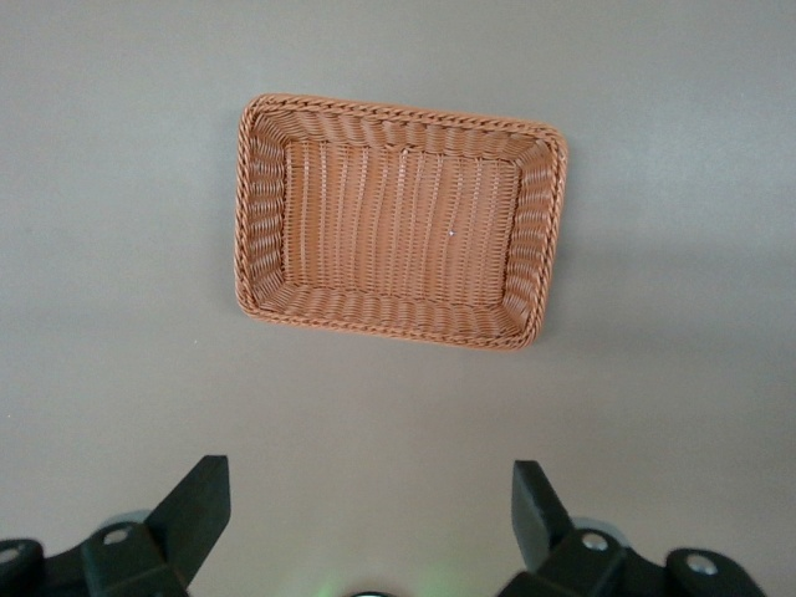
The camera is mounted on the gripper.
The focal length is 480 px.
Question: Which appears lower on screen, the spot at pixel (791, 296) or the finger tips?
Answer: The finger tips.

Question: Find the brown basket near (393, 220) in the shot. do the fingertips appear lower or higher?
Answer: Lower.

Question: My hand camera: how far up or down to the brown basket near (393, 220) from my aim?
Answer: Up by 12.4 centimetres.

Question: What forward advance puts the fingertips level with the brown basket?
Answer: 42.2 centimetres.

